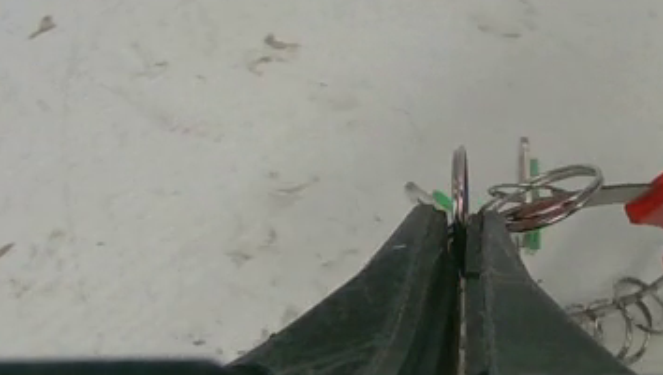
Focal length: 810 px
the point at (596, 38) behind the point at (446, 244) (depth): 6.9 inches.
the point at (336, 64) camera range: 12.5 inches.
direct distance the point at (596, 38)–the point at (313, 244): 5.2 inches.
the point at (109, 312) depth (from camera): 12.1 inches.
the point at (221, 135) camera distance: 12.5 inches.
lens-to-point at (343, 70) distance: 12.5 inches.
